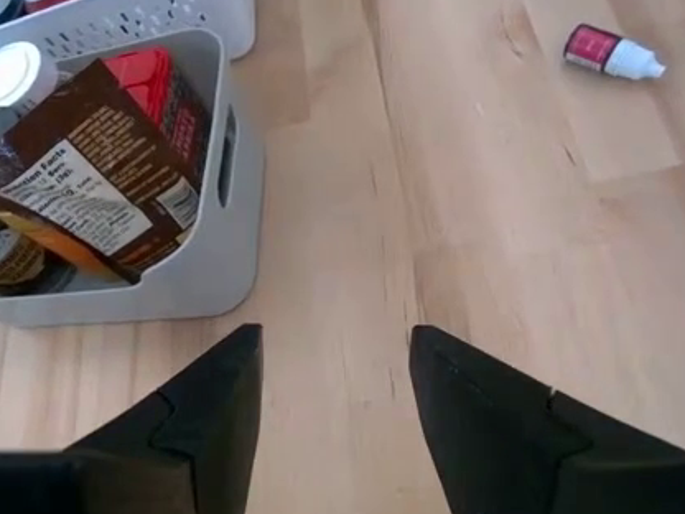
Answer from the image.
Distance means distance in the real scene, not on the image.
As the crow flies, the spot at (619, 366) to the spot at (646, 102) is 14.1 cm.
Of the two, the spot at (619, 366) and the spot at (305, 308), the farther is the spot at (305, 308).
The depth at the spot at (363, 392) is 25.8 cm.
